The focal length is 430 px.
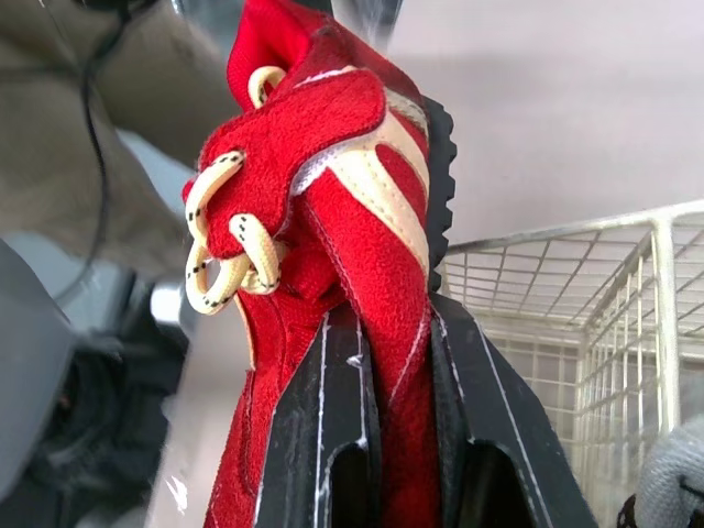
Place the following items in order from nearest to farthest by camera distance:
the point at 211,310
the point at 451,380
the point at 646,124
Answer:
the point at 451,380, the point at 211,310, the point at 646,124

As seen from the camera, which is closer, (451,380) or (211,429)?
(451,380)

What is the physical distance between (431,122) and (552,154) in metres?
0.189

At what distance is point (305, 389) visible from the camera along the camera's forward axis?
2.50 inches

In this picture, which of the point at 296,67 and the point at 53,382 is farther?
the point at 53,382

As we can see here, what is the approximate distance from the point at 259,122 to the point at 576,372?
209 millimetres

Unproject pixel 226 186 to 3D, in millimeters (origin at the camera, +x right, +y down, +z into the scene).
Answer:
(-23, -15, 82)

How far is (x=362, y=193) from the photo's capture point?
7.6cm

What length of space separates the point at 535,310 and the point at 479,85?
167 millimetres

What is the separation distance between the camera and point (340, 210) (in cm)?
7.6

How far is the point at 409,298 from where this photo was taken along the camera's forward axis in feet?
0.234

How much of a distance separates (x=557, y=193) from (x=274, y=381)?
0.736ft

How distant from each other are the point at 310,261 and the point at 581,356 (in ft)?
0.639

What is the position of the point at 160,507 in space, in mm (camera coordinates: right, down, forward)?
(-111, 143, 257)

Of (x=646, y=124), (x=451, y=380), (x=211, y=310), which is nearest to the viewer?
(x=451, y=380)

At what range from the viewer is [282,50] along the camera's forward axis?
115 mm

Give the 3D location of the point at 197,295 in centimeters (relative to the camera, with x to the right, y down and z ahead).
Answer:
(-3.2, 0.6, 9.3)

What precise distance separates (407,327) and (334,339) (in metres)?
0.012

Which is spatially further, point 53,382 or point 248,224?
point 53,382

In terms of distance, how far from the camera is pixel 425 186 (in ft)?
0.290

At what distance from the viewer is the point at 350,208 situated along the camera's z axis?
7.6 cm

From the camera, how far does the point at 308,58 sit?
0.308ft

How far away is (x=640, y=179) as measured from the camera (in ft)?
0.819
